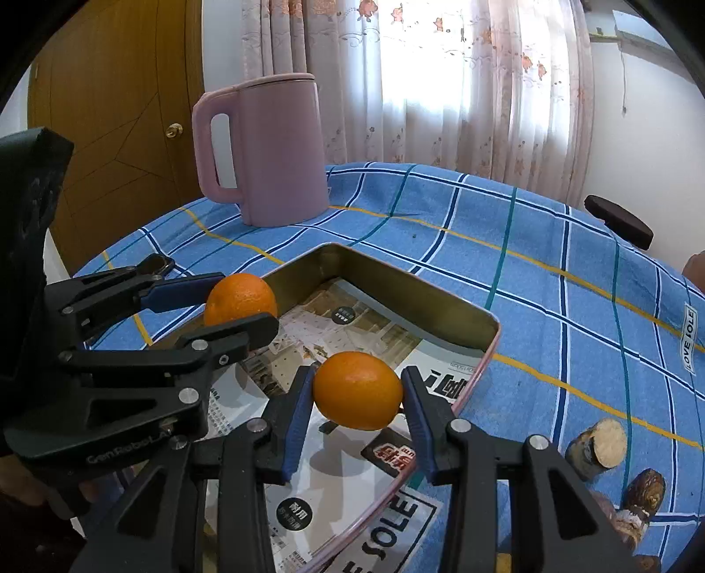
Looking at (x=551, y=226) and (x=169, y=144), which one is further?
(x=169, y=144)

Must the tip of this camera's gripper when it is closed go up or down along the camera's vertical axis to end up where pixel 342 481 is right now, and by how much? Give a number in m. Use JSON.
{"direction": "down", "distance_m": 0.055}

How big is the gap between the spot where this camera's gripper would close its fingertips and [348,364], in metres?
0.024

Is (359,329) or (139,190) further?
(139,190)

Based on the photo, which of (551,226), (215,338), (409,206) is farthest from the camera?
(409,206)

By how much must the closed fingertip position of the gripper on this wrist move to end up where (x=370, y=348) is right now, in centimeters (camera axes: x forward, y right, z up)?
(5.8, 1.0, 0.5)

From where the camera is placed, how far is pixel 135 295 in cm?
11.4

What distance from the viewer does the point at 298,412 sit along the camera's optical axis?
3.47 inches

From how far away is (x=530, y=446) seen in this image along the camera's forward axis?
2.39 inches

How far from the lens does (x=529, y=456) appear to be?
0.057 meters

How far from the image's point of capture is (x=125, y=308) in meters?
0.111

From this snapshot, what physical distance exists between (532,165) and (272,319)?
72.87 inches

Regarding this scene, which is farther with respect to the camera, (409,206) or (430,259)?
(409,206)

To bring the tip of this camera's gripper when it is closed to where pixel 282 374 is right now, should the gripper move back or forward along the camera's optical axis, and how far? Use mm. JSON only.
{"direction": "forward", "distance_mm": 43}

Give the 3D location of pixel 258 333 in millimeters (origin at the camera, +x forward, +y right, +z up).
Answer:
(126, -47, -15)

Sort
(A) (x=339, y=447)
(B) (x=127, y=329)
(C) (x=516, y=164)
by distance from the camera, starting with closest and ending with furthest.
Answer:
1. (A) (x=339, y=447)
2. (B) (x=127, y=329)
3. (C) (x=516, y=164)

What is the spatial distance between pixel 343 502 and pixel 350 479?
0.014m

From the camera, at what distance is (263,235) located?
330 mm

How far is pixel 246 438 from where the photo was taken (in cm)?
6.9

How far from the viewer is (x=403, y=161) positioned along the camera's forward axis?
3.367 feet

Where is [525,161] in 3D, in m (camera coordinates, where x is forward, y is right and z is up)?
(1.205, 1.005, 0.840)

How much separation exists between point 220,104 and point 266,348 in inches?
11.92

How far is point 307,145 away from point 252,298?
0.268m

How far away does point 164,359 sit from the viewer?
0.258 ft

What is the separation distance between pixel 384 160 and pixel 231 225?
81.2cm

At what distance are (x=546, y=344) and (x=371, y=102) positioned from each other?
0.988 m

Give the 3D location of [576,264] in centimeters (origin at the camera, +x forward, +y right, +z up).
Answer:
(23.3, 25.5, 4.5)
